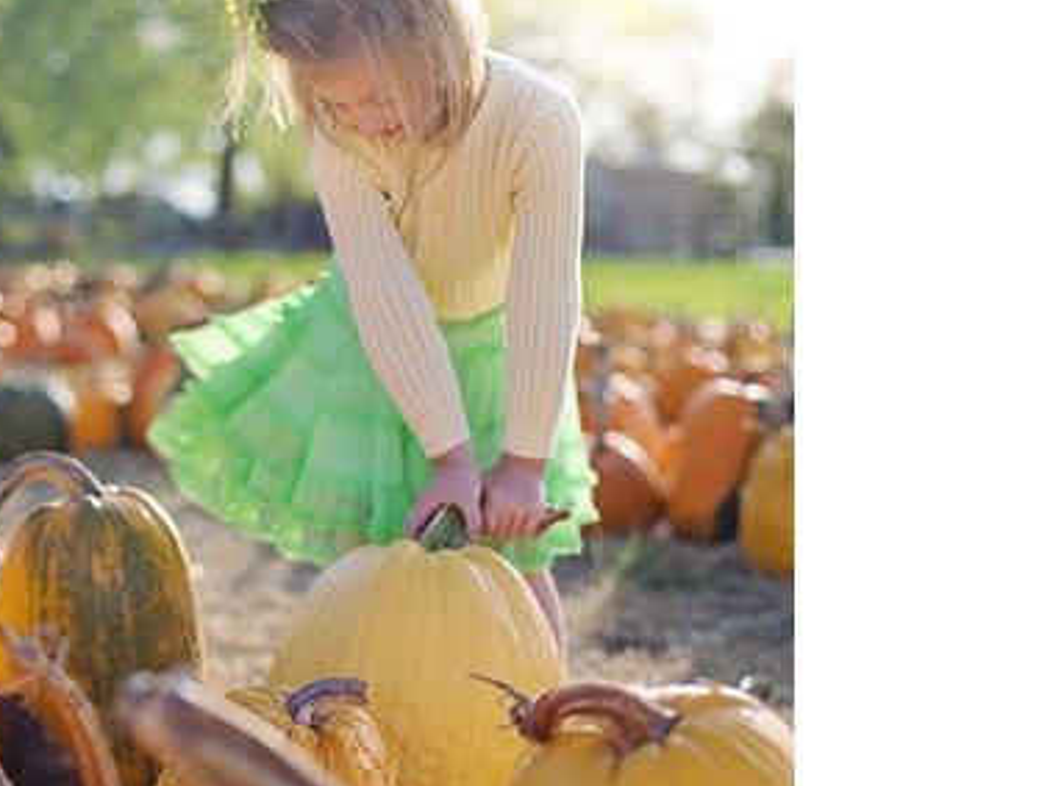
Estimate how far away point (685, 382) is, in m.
6.828
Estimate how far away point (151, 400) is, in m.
7.484
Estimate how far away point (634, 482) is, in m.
5.562
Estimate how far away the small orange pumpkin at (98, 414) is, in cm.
748.0
